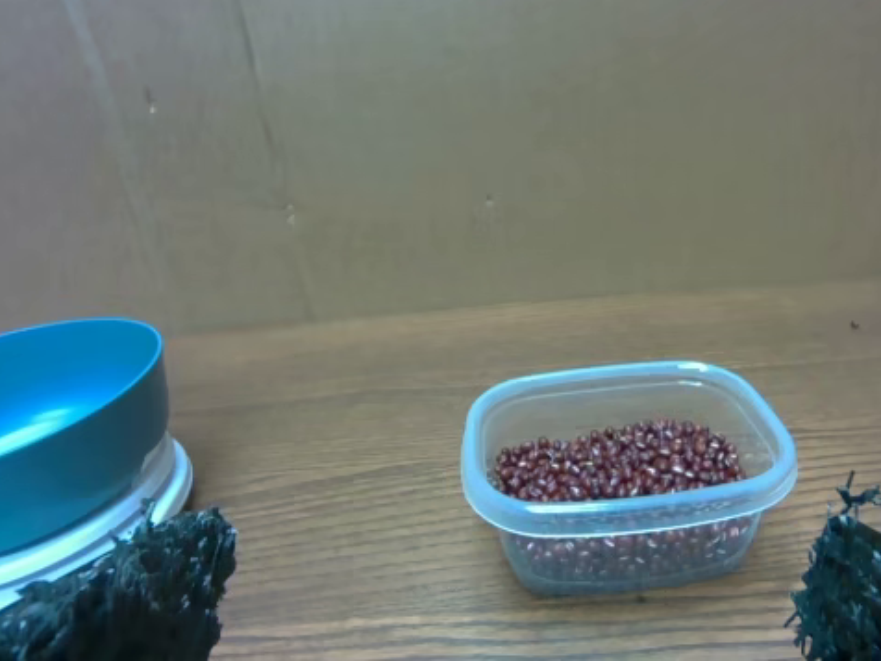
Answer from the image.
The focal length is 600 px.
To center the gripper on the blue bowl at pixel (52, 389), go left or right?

left

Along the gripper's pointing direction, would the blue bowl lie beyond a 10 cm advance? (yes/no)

Yes

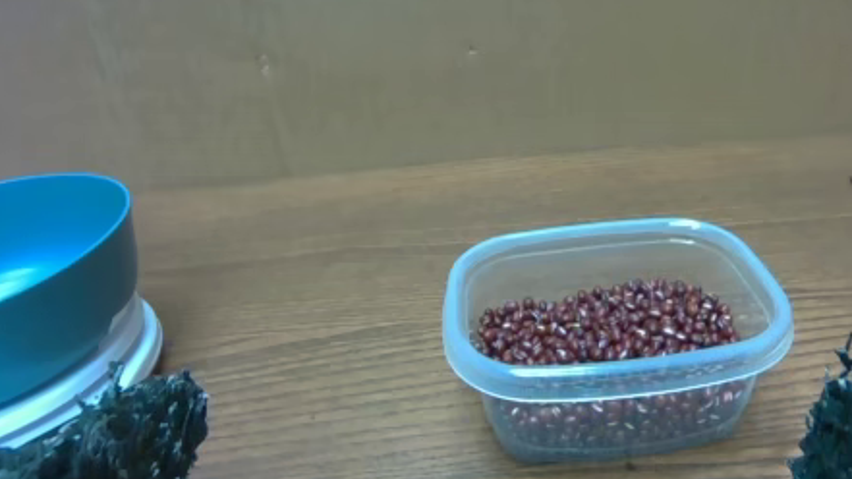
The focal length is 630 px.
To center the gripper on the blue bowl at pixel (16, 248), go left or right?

left

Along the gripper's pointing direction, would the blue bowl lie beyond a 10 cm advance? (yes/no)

Yes

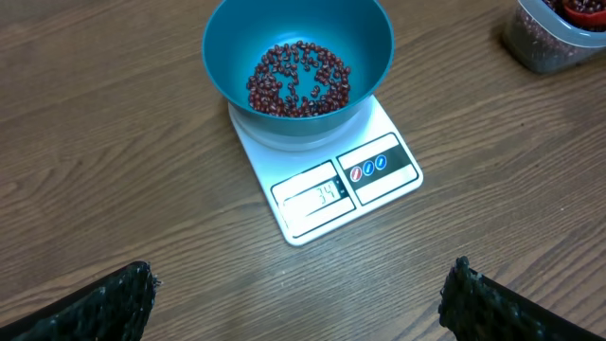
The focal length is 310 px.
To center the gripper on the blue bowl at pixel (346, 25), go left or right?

right

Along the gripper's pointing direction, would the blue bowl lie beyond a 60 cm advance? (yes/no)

No

